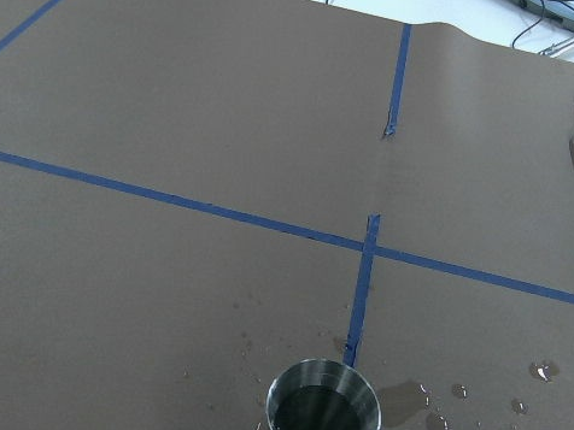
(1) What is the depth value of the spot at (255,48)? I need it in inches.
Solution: 25.2 in
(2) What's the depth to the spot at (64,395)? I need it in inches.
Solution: 13.4 in
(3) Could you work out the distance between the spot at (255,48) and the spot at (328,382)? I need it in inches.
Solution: 18.7 in
